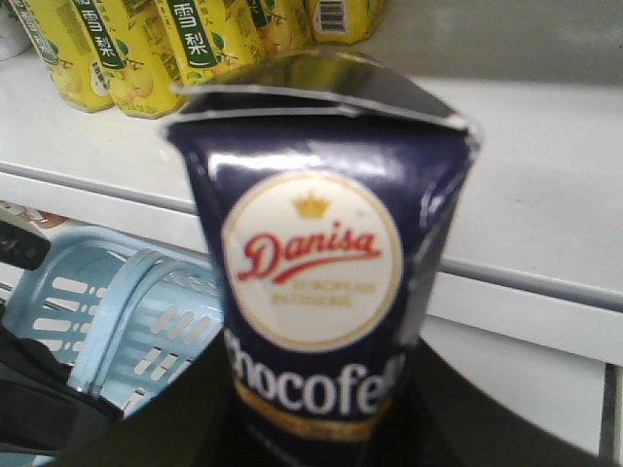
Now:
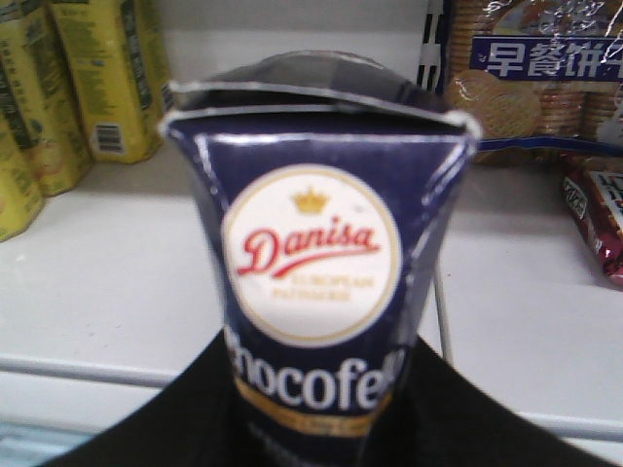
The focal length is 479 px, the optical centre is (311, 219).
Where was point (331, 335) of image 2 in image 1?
moved
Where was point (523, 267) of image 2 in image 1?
out of view
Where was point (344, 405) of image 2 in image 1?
moved
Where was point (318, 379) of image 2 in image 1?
moved
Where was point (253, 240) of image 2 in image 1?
moved
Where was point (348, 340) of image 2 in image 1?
moved
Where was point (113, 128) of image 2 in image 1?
[337, 4]
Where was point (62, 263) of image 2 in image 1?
hidden
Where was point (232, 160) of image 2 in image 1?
moved
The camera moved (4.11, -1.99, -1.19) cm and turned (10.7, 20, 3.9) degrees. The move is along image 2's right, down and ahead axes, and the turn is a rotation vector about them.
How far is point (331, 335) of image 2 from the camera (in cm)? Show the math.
Same point in image 1: it moved, so can't triangulate
Estimated depth ≈ 6.8 cm
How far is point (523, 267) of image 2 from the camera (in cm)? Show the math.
Same point in image 1: out of view, so can't triangulate
Estimated depth ≈ 32.3 cm
